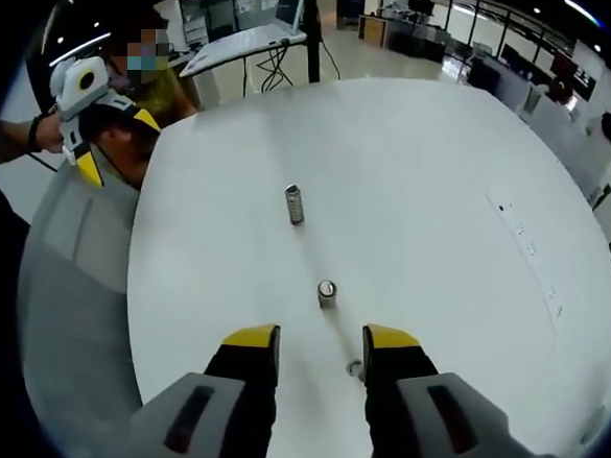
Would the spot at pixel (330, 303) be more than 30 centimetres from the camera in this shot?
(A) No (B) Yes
A

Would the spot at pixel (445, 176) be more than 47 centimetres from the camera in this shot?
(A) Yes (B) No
B

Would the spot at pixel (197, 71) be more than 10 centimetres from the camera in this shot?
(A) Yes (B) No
A

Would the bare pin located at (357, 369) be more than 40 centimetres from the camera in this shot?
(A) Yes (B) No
B

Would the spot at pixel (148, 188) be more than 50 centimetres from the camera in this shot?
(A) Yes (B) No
B

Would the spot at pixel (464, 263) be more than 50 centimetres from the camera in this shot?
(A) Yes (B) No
B

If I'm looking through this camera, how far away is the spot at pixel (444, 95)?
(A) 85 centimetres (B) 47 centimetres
B

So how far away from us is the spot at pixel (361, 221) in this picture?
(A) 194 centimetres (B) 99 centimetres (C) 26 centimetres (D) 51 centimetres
C

